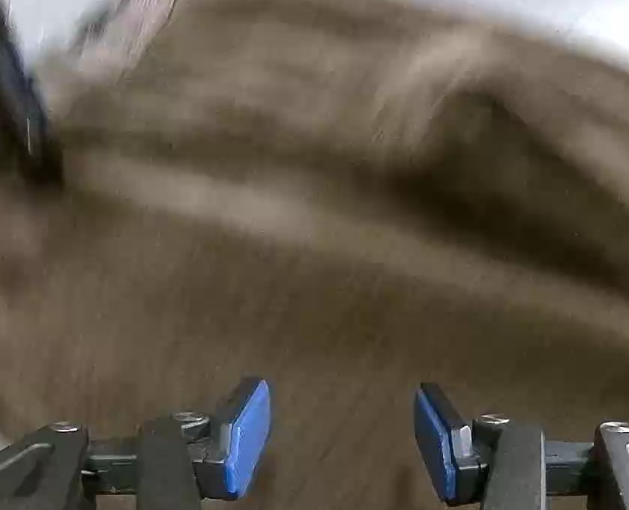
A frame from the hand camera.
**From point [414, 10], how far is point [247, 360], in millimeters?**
352

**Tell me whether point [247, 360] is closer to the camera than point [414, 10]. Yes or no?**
Yes.

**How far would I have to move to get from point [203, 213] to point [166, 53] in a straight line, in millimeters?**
162

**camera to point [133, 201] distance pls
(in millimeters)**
287

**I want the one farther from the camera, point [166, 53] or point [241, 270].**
point [166, 53]

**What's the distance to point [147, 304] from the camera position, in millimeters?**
255

